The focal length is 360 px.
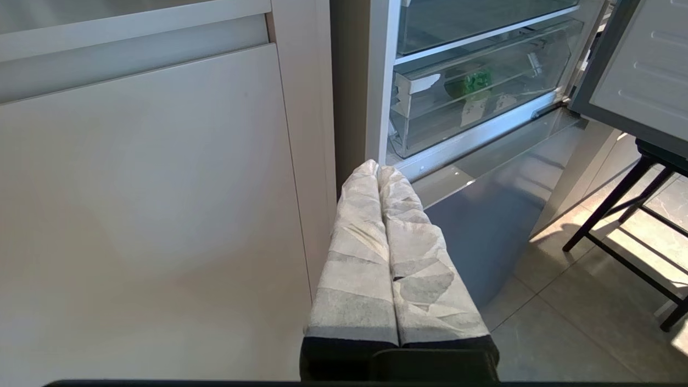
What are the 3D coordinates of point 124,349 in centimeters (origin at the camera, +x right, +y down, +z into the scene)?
(-31.7, 22.6, 51.6)

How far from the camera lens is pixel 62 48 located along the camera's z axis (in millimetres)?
291

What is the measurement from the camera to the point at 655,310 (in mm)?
1320

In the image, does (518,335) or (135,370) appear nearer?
(135,370)

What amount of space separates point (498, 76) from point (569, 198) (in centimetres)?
108.2

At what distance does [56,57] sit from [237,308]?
1.444 feet

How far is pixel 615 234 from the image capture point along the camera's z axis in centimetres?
157.6

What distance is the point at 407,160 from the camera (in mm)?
613

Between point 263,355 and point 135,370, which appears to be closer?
point 135,370

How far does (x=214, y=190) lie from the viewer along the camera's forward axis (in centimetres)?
44.8

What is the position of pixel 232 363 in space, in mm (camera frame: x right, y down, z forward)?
(-219, 332, 701)

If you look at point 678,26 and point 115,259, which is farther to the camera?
point 678,26

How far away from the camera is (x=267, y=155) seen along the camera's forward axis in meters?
0.47

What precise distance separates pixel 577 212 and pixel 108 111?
185.2 cm

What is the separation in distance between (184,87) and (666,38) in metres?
0.78

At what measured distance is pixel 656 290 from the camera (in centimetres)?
138.3

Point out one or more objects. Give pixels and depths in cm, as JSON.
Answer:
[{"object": "pepper", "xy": [469, 82], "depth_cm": 60.8}]

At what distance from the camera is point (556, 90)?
79.0 cm
